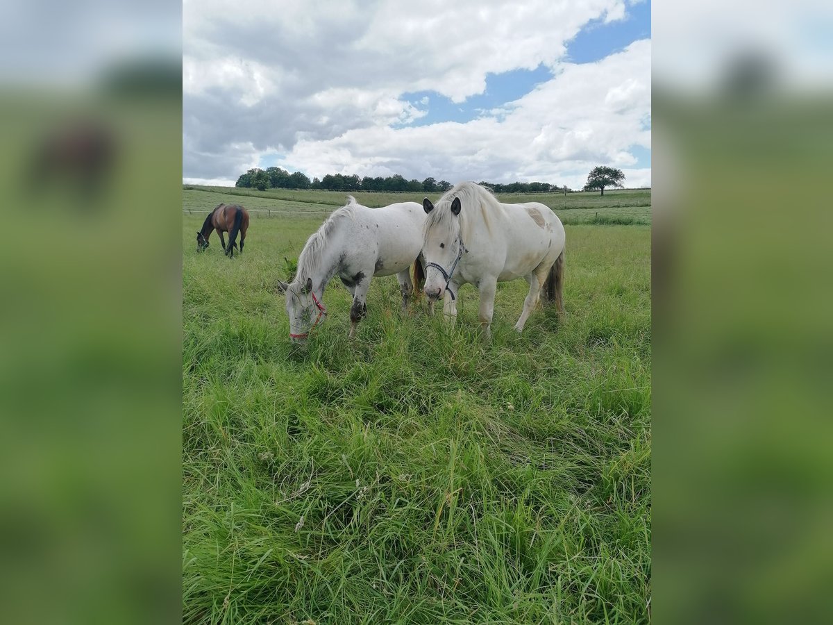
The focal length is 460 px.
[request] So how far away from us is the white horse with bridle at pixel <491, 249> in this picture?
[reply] 14.1 ft
